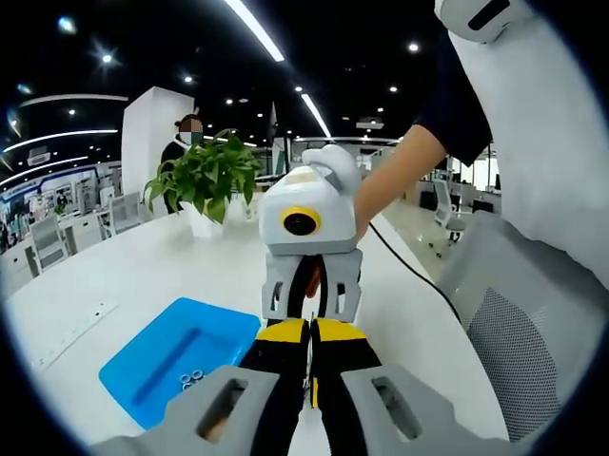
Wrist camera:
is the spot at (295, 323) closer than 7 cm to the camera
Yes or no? No.
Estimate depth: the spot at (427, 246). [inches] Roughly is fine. Somewhere near 97 in.
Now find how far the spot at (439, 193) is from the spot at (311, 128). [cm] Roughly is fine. I get 440 cm.
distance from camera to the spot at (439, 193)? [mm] The camera is 2047 mm from the spot at (439, 193).
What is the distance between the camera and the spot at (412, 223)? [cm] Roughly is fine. Somewhere near 362 cm.
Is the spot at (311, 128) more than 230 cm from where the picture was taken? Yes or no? Yes.
